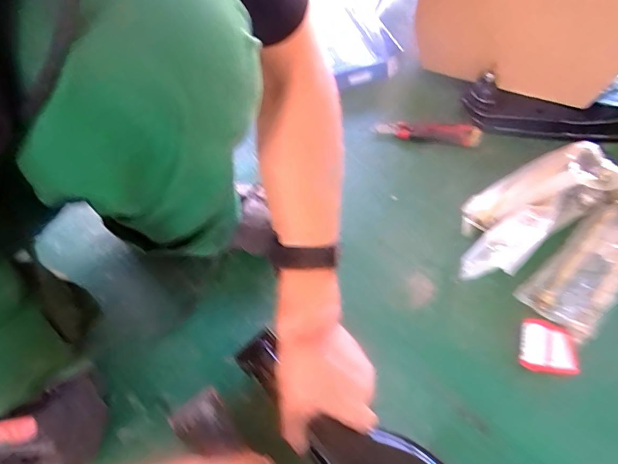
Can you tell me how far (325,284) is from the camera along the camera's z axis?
34.5 centimetres

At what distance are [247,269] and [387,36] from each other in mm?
547

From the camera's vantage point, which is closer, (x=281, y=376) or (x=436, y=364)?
(x=281, y=376)

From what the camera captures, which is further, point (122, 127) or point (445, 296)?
point (445, 296)

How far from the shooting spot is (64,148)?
0.638 feet

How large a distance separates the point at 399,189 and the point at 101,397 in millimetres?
475

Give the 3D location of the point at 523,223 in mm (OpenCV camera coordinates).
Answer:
(268, -10, 458)

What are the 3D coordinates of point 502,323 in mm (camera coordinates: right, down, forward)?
(235, 111, 448)

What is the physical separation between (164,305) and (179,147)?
0.359 metres

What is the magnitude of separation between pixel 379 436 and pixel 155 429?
0.250 metres

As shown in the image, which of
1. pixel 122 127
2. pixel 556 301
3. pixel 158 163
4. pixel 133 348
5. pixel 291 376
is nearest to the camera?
pixel 122 127

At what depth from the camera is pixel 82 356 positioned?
40.7 centimetres

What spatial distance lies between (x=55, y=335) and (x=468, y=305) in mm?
440

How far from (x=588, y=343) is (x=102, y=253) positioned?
64.8 centimetres

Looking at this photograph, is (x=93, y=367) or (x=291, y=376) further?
(x=93, y=367)

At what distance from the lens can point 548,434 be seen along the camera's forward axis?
38.4 centimetres

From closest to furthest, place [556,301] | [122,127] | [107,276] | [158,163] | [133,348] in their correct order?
1. [122,127]
2. [158,163]
3. [556,301]
4. [133,348]
5. [107,276]

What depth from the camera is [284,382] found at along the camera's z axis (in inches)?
13.86

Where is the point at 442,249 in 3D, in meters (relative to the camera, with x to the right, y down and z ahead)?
(0.183, 0.024, 0.511)

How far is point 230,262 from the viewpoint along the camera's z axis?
53.5cm

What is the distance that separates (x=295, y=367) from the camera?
1.141ft

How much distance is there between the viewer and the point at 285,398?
35.4cm

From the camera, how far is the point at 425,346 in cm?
44.8
